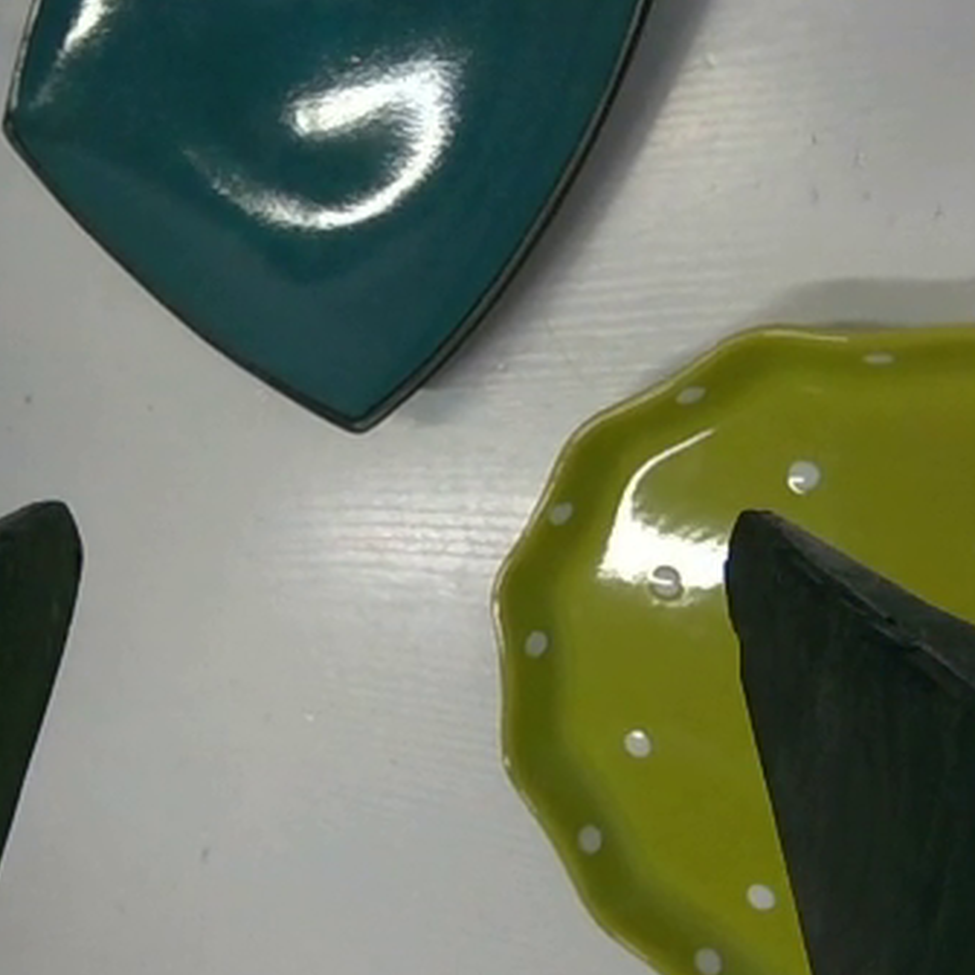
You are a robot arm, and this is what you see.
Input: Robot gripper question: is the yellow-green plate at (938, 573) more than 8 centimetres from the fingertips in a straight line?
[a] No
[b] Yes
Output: b
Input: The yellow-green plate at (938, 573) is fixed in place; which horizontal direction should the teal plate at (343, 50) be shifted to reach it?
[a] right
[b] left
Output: a
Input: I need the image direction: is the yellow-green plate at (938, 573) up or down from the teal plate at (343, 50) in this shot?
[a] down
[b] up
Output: a
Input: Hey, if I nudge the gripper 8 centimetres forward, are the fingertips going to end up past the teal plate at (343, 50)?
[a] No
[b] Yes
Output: a
